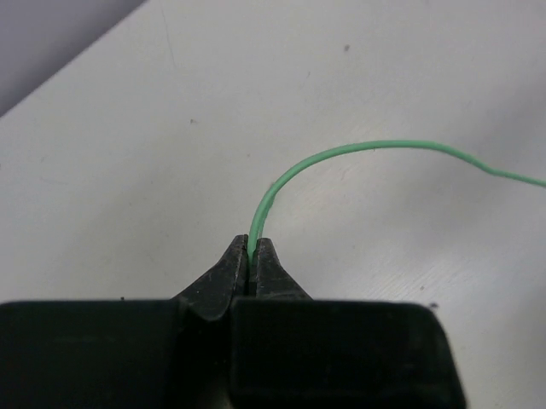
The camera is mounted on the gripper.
In camera coordinates, the spot at (525, 309) has a depth of 14.0 in.
The camera depth at the spot at (374, 90) is 15.5 in.
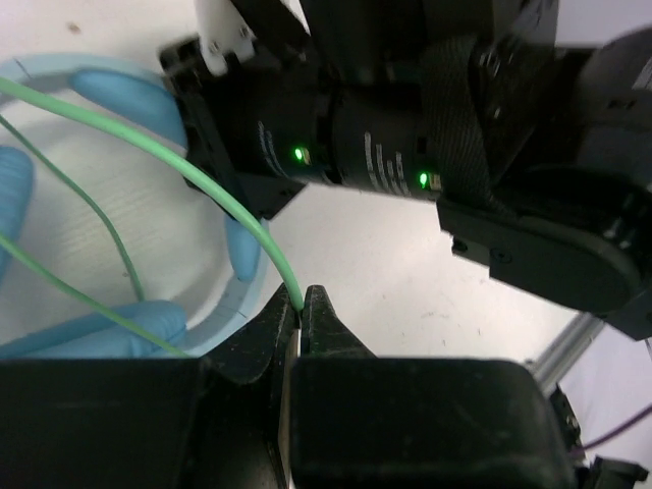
In camera coordinates, the spot at (588, 422) has a depth of 20.2 in.
The camera depth at the spot at (485, 311) is 17.2 in.
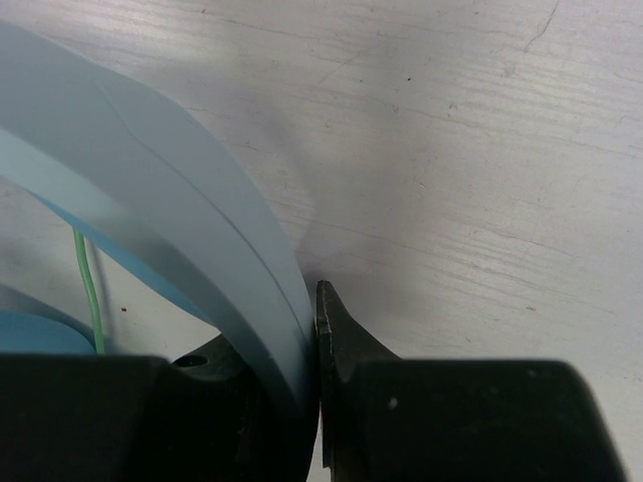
In camera coordinates, the spot at (285, 335) has a depth of 3.2 in.
The camera depth at the spot at (141, 350) is 7.3 in.
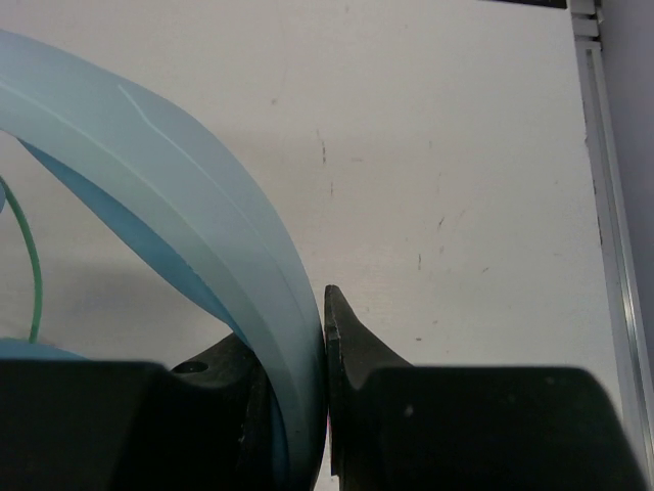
In camera coordinates, the spot at (71, 23) has a depth of 14.5 in.
The camera depth at the spot at (460, 328) is 14.1 in.
